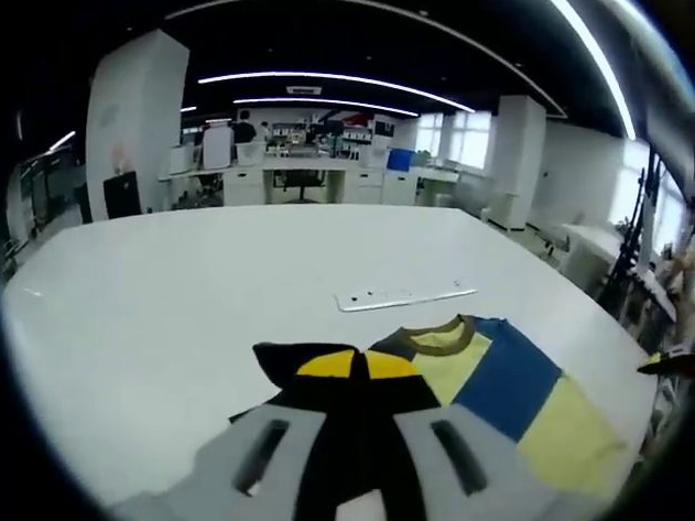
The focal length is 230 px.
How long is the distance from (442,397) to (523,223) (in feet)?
16.17

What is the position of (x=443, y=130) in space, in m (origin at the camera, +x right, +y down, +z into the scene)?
(2.761, -3.771, 5.566)

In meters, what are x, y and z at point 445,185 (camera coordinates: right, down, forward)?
(1.394, -1.066, 2.983)

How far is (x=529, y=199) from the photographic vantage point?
3422mm

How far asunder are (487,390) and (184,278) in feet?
1.85

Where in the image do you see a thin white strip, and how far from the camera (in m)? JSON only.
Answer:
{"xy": [403, 295], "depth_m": 0.421}

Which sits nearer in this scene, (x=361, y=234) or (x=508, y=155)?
(x=361, y=234)

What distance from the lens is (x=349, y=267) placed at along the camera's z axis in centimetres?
49.9

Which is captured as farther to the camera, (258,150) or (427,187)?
(427,187)

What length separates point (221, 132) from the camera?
1690 millimetres

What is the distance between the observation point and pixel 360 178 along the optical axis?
7.283 ft

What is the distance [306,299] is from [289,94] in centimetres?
670.3

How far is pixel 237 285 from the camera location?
402mm

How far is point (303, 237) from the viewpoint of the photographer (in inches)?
24.15

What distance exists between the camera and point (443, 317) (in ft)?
1.21

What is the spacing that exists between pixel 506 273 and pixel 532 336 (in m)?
0.24

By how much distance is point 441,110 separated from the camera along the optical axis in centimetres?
540.5
